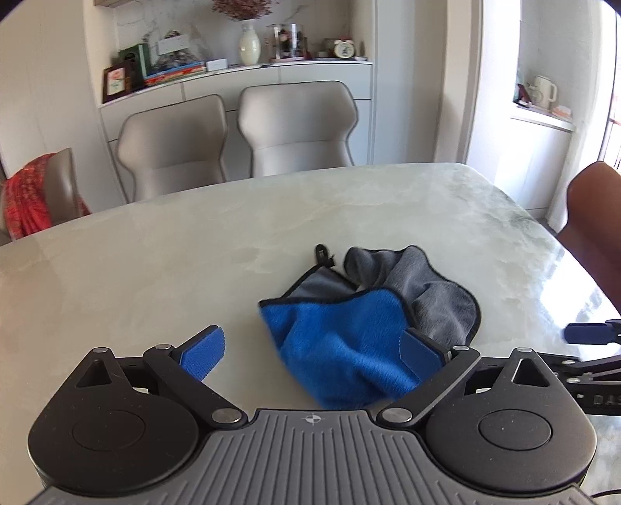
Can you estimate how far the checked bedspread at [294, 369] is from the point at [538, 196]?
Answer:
I don't see the checked bedspread anywhere in the frame.
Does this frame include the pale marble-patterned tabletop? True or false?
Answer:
True.
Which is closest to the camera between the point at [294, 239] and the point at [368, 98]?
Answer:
The point at [294, 239].
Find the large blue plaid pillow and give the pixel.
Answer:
I can't spot any large blue plaid pillow.
